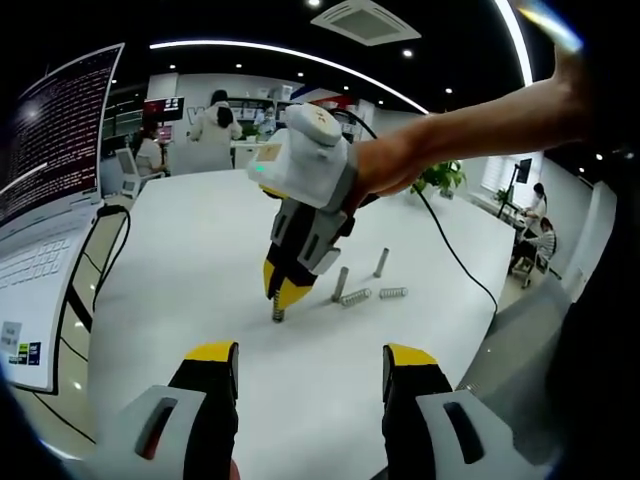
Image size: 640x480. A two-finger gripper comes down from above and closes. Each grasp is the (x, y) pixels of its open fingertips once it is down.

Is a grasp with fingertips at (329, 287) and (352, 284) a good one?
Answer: Yes

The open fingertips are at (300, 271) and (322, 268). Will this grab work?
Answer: No

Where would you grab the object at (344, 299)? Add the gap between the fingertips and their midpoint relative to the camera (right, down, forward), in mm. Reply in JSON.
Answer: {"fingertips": [[328, 280], [376, 289]], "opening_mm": 74, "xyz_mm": [57, 54, 308]}

